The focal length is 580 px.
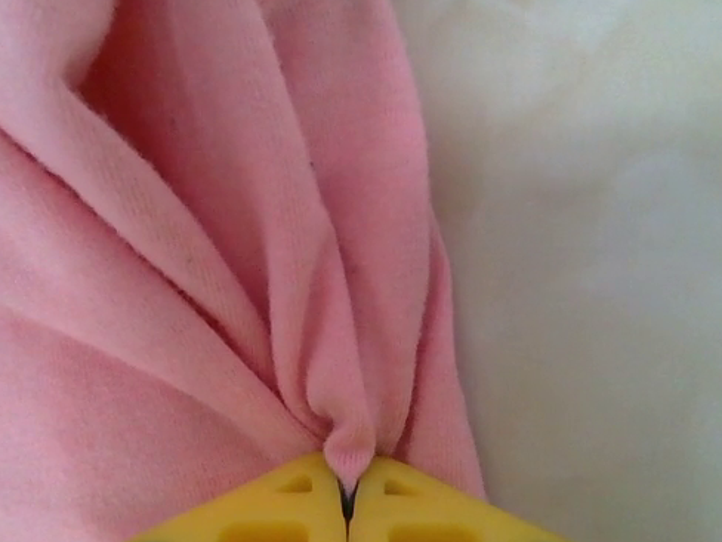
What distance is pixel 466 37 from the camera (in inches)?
3.29

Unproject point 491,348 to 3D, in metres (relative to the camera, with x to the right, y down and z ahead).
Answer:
(0.020, 0.012, 0.087)

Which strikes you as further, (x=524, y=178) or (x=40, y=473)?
(x=40, y=473)

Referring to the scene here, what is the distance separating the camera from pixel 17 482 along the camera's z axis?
4.25 inches

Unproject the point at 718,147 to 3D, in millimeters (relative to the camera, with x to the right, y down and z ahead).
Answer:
(43, -15, 70)

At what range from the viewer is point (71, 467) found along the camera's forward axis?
0.101 metres

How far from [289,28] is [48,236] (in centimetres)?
4.7

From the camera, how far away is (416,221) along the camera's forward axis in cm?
8.4

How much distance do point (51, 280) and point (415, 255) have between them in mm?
56

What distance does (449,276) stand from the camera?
0.286 feet

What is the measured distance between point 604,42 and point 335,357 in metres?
0.055

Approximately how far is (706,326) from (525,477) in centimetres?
3.3

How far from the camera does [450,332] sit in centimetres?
8.7

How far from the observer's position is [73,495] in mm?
102

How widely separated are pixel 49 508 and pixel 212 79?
8.4 centimetres

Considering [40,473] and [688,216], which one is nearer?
[688,216]

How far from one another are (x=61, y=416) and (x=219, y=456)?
3.1cm

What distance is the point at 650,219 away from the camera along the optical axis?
75mm

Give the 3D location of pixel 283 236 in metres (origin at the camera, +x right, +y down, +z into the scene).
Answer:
(-0.011, -0.005, 0.083)

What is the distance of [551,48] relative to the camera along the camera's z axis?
0.078 meters
